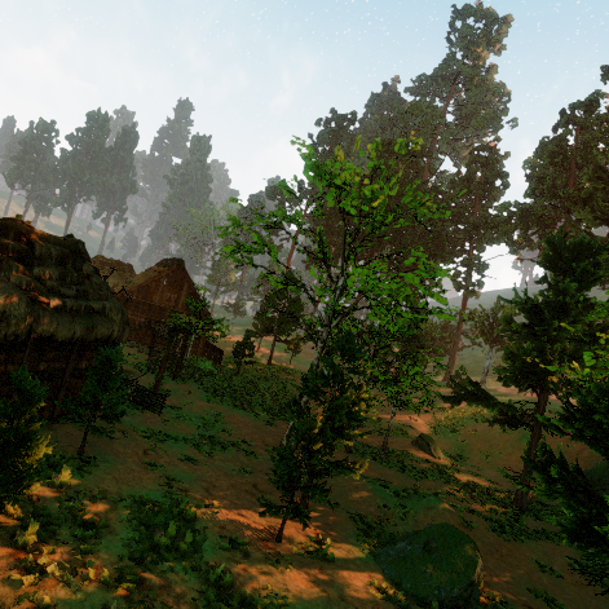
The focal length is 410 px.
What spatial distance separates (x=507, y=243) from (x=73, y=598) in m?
49.8

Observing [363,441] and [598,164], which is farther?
[598,164]

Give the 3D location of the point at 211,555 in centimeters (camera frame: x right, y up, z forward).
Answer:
(-233, -619, 993)

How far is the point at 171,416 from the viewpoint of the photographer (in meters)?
19.1

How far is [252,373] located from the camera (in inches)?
1289

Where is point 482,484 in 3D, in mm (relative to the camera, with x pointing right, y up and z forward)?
(9684, -9955, 23910)

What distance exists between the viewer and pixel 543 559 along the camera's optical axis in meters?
15.4

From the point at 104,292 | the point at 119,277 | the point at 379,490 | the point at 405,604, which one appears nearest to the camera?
the point at 405,604

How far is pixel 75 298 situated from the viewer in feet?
45.8

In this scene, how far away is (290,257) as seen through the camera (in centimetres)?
6531

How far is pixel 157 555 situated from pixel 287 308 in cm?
2735

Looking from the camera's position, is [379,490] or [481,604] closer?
[481,604]

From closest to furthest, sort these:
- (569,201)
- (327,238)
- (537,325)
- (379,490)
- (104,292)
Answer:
1. (104,292)
2. (379,490)
3. (537,325)
4. (569,201)
5. (327,238)

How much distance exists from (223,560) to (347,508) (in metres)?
6.53

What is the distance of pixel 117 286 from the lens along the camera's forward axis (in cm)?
4243

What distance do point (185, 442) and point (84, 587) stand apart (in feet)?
30.5

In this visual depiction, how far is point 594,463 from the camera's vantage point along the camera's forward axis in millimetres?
24829

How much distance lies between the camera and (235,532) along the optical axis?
1134cm

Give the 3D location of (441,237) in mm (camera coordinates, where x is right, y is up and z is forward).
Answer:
(15585, 7767, 50163)

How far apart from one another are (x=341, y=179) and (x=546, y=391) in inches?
588

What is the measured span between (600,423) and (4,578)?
12.7 meters

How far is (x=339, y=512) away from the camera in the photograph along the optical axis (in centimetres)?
1483

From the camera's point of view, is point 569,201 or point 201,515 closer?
point 201,515
